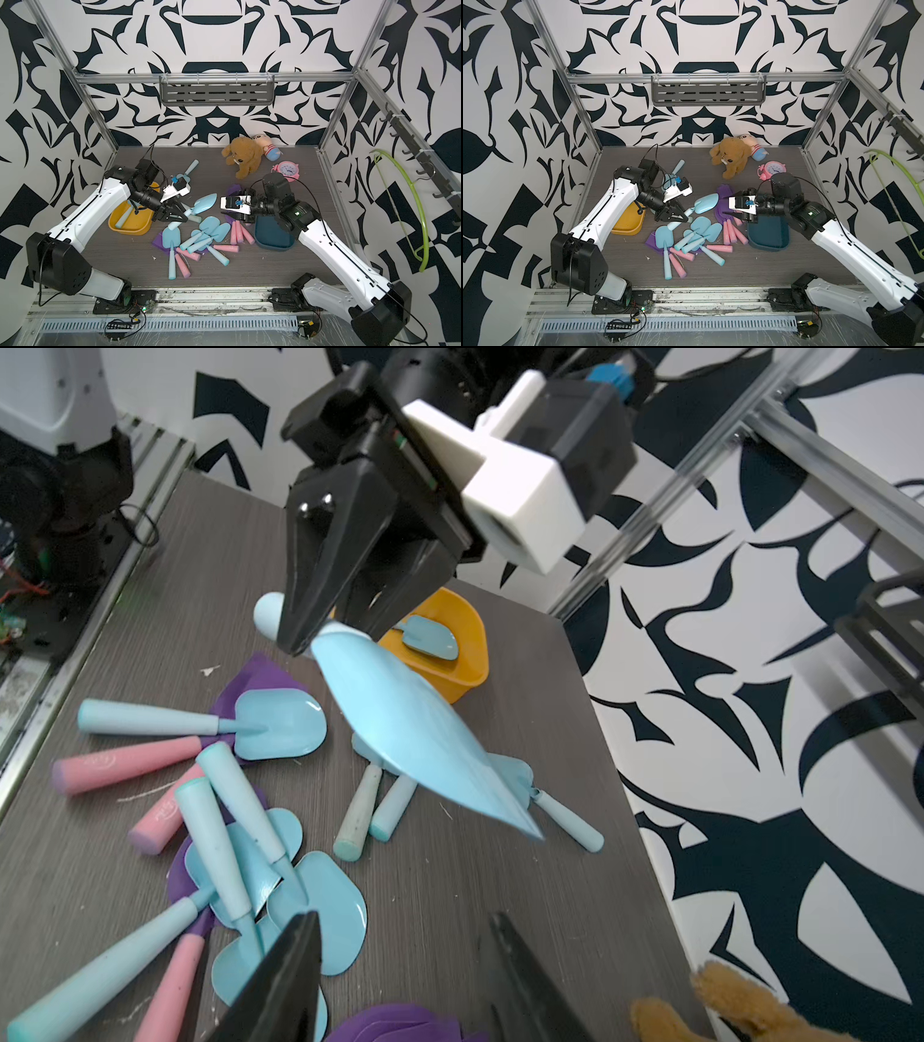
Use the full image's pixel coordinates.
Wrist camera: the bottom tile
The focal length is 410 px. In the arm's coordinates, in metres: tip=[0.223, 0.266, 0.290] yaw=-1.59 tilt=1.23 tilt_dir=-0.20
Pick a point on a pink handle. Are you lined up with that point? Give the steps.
Pink handle: at (123, 763)
Spot straight below the gripper: (228, 1033)
Error right in the picture: about -0.127 m
Error up in the picture: about 0.150 m
Picture right, in the arm's axes = (cos(yaw), sin(yaw)) = (cos(-1.59), sin(-1.59)) = (-0.019, -1.000)
Picture up, in the arm's axes = (-sin(yaw), cos(yaw)) = (1.000, -0.019)
Move = error right * picture right + error up * picture up = -0.127 * (-0.019, -1.000) + 0.150 * (1.000, -0.019) = (0.152, 0.124) m
New position = tip + move = (0.223, 0.266) + (0.152, 0.124) = (0.375, 0.390) m
Distance to move = sqrt(0.152^2 + 0.124^2) = 0.196 m
Lined up (within 0.02 m)? 0.196 >= 0.02, so no
